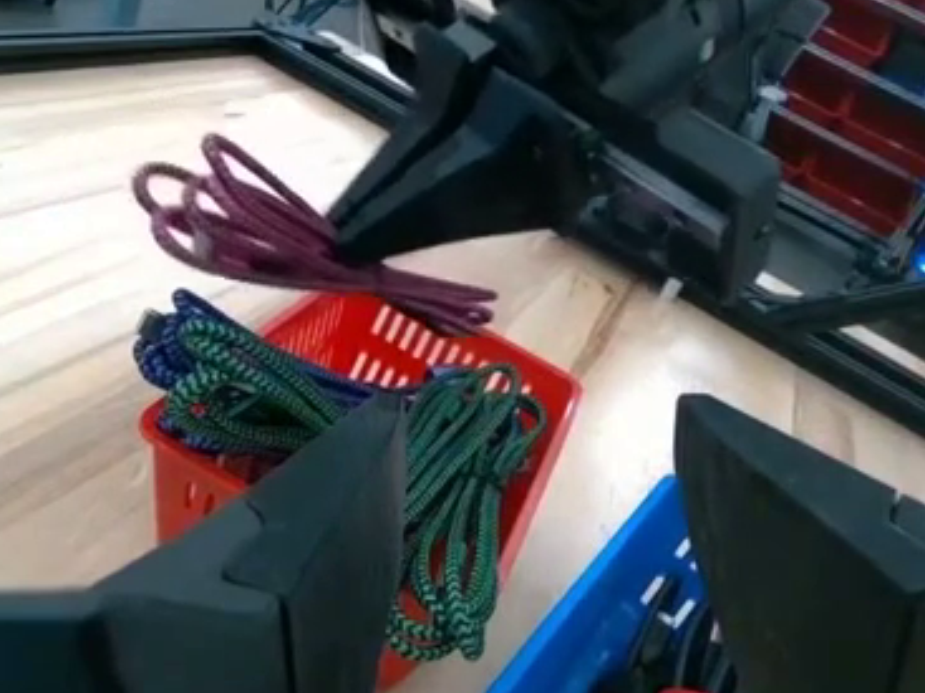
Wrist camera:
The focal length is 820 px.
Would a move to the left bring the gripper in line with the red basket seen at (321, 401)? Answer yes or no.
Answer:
yes
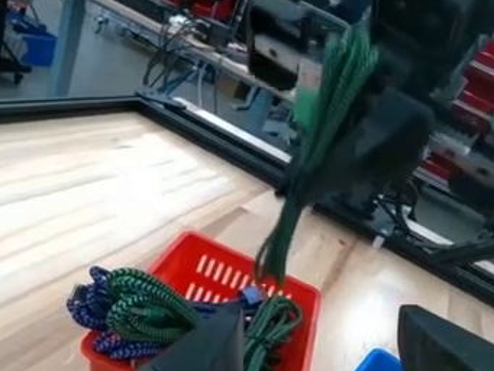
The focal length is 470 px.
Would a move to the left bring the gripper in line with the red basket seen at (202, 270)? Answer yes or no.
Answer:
yes
